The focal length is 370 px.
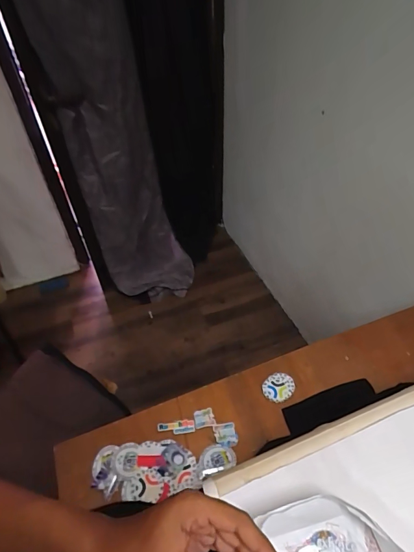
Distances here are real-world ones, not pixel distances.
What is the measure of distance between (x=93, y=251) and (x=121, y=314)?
14.16 inches

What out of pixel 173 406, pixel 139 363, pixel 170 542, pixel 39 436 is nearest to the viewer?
pixel 170 542

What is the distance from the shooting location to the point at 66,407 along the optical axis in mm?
1038

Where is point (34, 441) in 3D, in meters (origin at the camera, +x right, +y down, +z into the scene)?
(-0.472, 0.454, 1.003)

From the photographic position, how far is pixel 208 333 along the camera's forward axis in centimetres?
178.7

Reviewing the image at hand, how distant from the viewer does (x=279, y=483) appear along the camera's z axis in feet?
1.639

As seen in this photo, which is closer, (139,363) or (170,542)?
(170,542)

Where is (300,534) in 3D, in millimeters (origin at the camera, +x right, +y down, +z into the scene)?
(115, 317, 450)

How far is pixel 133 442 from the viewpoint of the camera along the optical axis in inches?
27.39

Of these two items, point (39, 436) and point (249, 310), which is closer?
point (39, 436)

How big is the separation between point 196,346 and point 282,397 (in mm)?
1005

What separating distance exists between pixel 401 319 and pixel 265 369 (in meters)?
0.364

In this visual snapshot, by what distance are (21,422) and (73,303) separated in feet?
3.323

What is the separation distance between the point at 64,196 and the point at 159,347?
2.723 ft

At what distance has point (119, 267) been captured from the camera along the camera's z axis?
75.64 inches

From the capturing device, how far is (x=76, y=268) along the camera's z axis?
2113 millimetres

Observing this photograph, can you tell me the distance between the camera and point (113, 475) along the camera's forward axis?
657mm

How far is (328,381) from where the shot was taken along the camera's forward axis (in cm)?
77.6

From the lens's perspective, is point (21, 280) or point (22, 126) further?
point (21, 280)

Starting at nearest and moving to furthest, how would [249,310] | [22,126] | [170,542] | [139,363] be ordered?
[170,542], [22,126], [139,363], [249,310]

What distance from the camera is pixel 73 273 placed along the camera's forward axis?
2.137m

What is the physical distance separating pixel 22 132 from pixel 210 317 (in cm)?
116.0

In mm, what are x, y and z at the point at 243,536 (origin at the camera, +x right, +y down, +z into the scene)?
(28, 198, 279)
